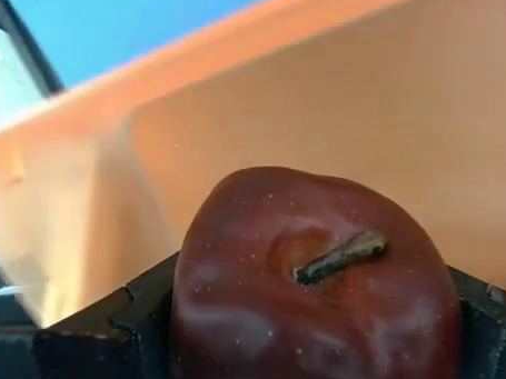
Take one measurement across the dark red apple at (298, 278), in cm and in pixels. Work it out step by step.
True span ≈ 5.4 cm
Edge pixels: (175, 278), (450, 278)
Apparent span = 450 - 175 = 275 px
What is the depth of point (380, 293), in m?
0.062
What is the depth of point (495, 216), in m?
0.126
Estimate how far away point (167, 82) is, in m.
0.138
